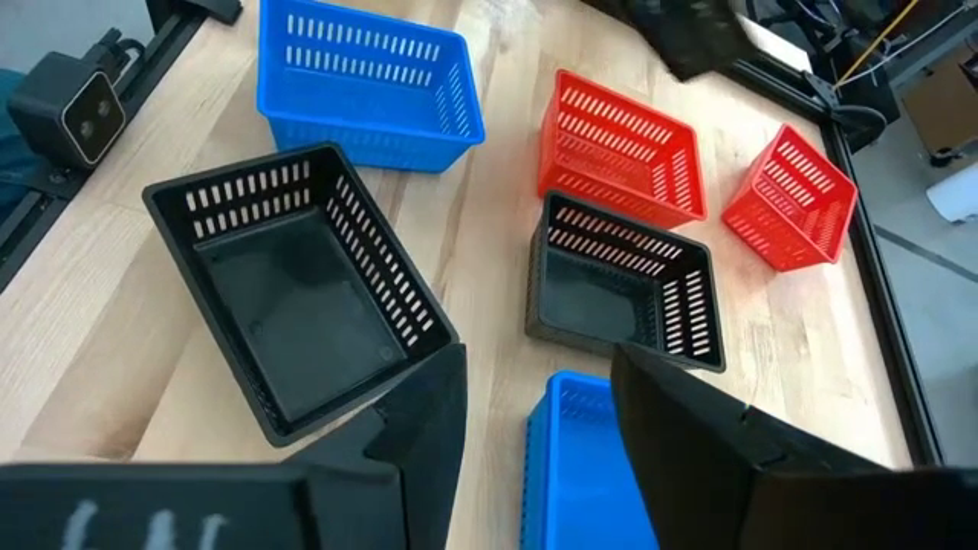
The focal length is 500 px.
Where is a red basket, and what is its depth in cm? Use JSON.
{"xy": [619, 161], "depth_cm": 49.7}
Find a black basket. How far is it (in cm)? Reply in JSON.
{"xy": [324, 315], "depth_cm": 31.6}
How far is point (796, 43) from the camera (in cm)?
297.1
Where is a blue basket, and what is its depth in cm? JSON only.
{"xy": [364, 74], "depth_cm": 40.6}
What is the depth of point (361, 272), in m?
0.333
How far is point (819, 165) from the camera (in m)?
0.557
